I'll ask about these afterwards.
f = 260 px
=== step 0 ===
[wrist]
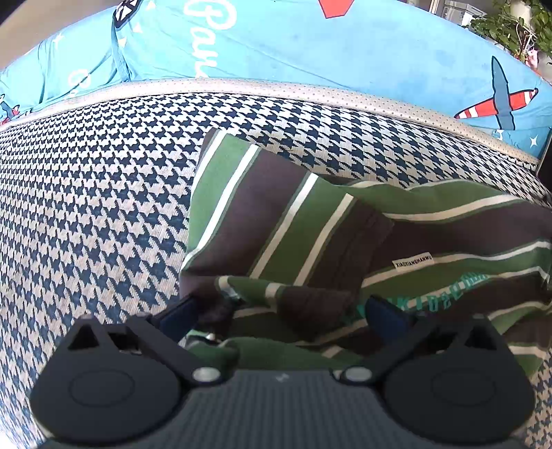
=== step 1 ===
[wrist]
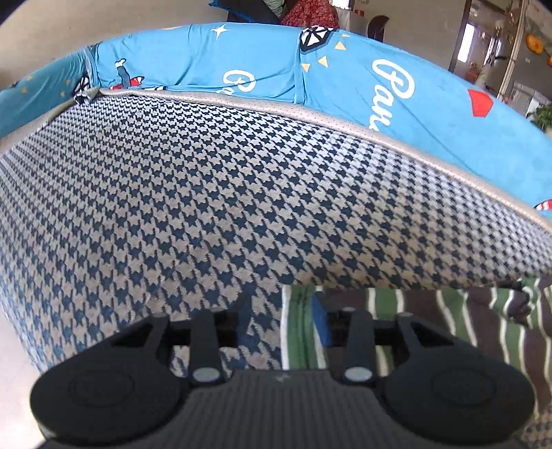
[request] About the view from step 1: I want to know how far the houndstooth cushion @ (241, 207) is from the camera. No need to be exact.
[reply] 26 centimetres
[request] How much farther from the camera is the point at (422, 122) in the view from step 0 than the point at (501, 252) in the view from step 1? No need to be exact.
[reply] 5 centimetres
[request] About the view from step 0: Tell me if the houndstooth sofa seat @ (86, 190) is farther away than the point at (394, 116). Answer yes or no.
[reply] No
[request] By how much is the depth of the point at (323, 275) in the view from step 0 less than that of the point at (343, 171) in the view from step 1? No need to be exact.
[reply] 14 centimetres
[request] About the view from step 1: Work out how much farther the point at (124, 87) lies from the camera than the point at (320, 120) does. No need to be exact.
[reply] 10 centimetres
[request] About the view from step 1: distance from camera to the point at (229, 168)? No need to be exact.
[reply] 30 centimetres
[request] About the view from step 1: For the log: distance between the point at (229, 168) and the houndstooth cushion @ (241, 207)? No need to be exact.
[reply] 7 centimetres
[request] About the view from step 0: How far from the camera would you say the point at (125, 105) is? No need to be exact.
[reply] 30 centimetres
